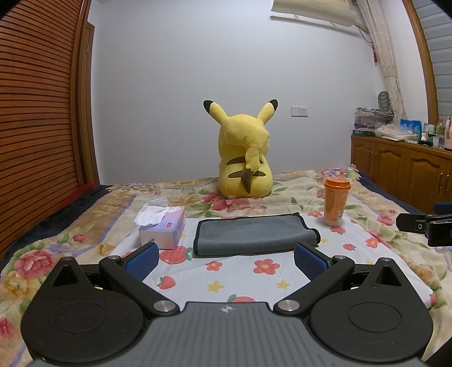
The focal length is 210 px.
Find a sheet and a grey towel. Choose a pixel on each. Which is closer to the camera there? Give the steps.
Sheet: pixel (242, 282), depth ≈ 37.1 cm
Grey towel: pixel (254, 235), depth ≈ 51.6 cm
Compare the depths: 37.1 < 51.6
Closer: sheet
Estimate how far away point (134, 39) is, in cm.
142.6
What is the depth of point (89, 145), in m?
1.623
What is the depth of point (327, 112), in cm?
175.1
